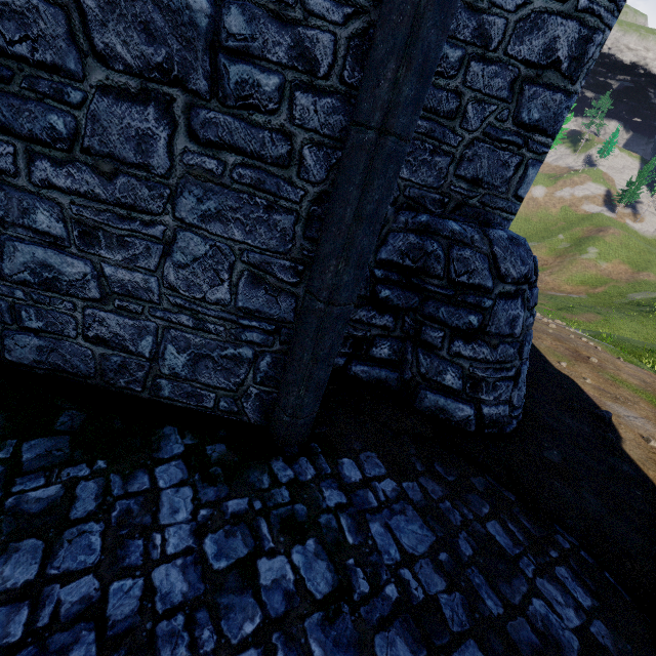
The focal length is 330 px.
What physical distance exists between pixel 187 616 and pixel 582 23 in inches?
283

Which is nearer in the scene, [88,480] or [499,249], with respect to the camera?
[88,480]

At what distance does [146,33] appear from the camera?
2.27 meters

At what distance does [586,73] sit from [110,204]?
588 centimetres

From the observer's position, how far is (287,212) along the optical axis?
9.07 ft

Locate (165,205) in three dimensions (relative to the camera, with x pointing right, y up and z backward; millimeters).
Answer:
(-1371, 1034, -2768)

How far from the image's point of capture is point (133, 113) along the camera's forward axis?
248 cm

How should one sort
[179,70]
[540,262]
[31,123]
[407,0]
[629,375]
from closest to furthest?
[407,0], [179,70], [31,123], [629,375], [540,262]

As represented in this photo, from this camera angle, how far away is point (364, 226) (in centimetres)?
258

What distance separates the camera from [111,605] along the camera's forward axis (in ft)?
7.17

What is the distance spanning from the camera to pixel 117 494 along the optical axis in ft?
9.19

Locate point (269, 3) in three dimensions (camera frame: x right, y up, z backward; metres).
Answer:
(-0.39, 2.16, -2.18)

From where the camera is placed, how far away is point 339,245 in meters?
2.64

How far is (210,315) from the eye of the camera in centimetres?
321

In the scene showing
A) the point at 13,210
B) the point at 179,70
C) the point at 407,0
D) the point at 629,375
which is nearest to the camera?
the point at 407,0

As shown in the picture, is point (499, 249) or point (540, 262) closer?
point (499, 249)

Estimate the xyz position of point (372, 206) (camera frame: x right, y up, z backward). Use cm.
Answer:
(34, 94, -253)

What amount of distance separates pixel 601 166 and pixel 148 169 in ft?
321

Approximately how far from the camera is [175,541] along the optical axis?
2615 millimetres

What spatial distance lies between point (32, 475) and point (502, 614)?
4168mm

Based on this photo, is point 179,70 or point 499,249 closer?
point 179,70

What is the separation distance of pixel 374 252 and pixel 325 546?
3.69 meters

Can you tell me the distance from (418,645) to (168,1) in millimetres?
4893
